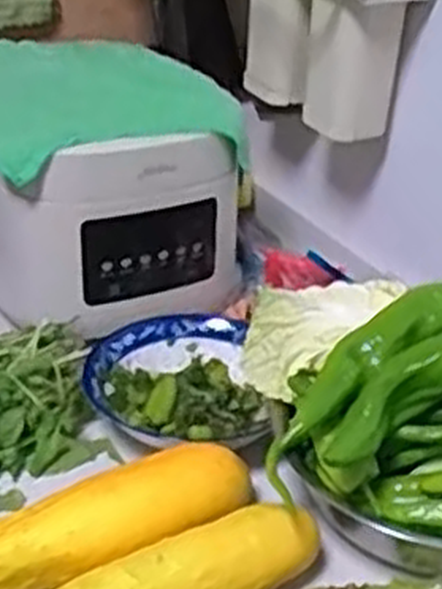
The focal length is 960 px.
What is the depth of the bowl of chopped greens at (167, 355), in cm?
78.9
